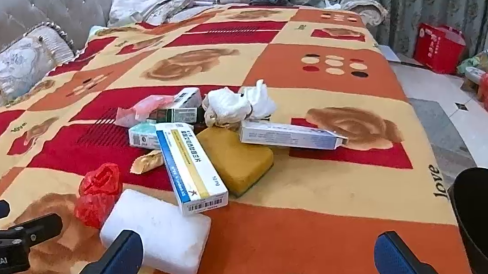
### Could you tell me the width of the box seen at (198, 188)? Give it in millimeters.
43 millimeters

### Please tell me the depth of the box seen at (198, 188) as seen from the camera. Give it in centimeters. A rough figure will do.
24 centimeters

